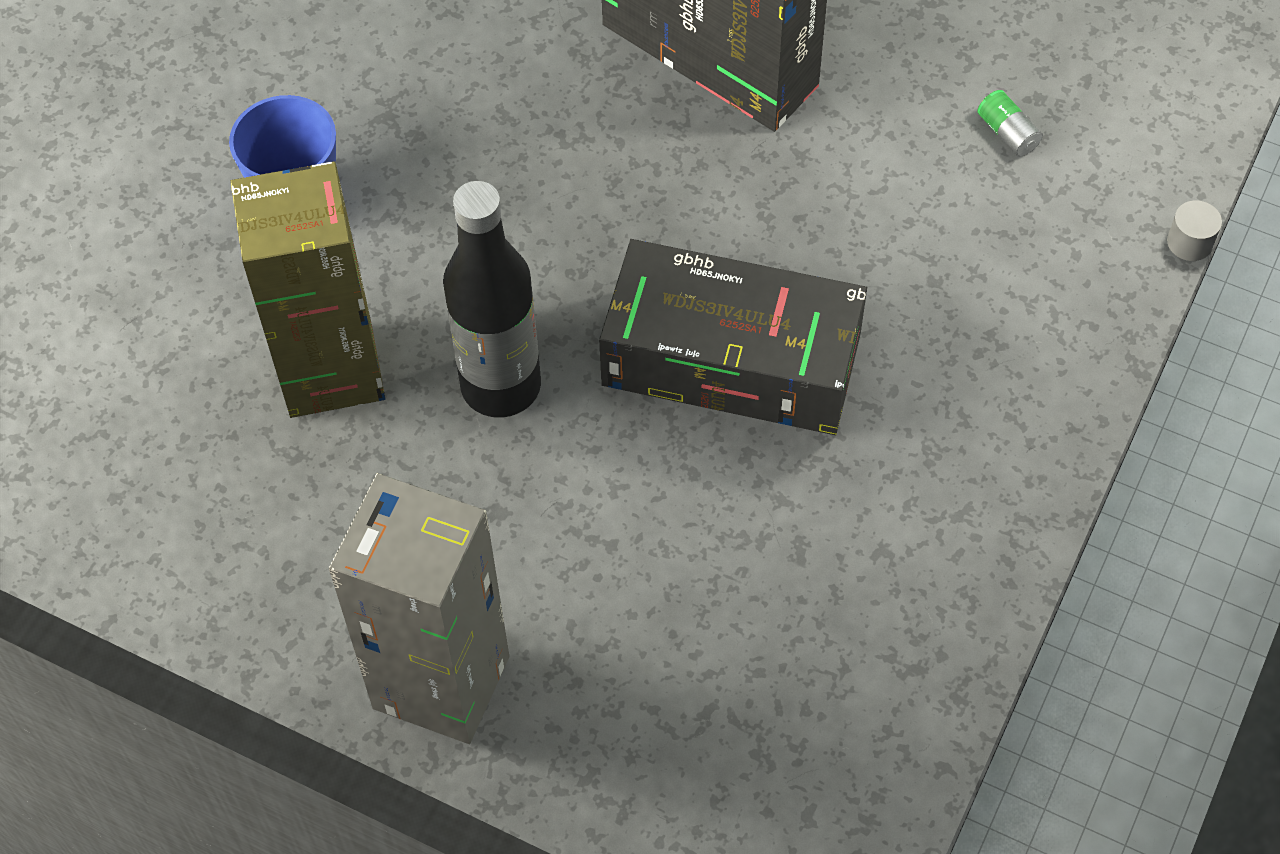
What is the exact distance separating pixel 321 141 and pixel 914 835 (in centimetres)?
68.1

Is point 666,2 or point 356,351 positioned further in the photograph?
point 666,2

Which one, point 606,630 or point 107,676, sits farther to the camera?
point 606,630

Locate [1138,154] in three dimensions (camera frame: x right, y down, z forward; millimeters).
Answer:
(390, -213, 1699)

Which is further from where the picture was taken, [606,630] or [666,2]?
[666,2]

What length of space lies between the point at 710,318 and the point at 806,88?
26.4cm

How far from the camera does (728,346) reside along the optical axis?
5.051 feet

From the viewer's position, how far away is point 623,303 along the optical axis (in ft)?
5.11

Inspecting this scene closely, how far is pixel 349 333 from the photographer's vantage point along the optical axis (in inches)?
59.48

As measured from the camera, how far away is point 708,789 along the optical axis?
1.45 m

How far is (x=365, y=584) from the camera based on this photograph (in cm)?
128.5

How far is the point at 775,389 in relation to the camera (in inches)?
60.73

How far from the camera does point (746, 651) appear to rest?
58.85 inches

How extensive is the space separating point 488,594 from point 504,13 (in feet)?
1.96

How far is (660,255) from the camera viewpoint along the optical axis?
157.9cm

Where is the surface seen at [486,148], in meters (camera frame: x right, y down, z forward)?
(-0.121, -0.220, 1.710)

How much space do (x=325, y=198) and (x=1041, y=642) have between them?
57.4cm
